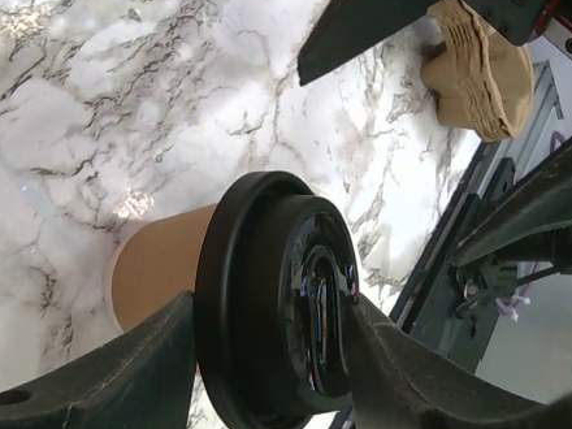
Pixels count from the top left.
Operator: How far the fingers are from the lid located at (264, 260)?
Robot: I estimate 15 millimeters.
